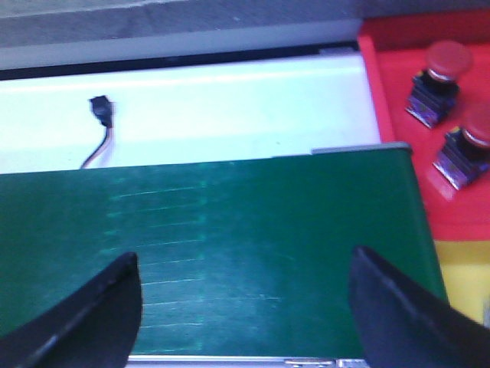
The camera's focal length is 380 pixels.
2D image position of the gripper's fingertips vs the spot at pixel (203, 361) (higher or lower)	higher
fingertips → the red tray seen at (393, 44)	387 millimetres
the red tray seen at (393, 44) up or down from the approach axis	up
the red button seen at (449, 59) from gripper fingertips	302 millimetres
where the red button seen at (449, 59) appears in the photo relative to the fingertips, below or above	above
